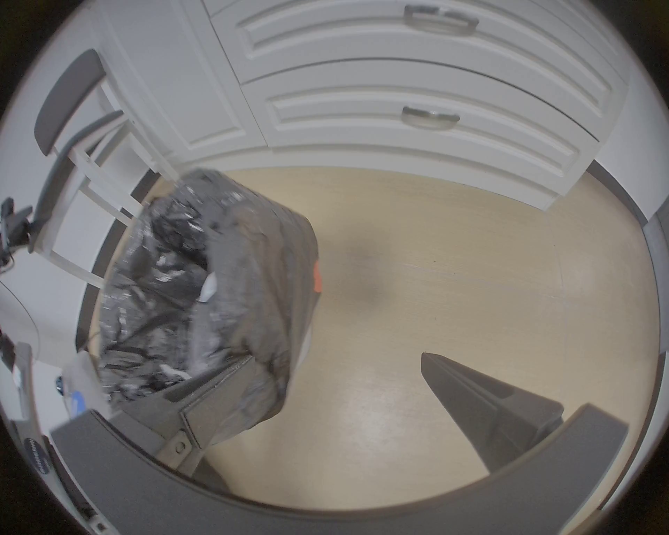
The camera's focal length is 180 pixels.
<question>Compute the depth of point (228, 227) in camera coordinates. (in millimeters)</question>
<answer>94</answer>
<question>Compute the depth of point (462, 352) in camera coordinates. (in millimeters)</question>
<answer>245</answer>
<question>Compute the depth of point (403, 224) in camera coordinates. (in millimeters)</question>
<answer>357</answer>
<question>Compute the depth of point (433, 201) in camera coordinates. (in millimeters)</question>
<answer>366</answer>
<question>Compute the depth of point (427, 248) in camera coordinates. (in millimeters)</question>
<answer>327</answer>
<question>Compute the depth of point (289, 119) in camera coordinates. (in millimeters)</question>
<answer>341</answer>
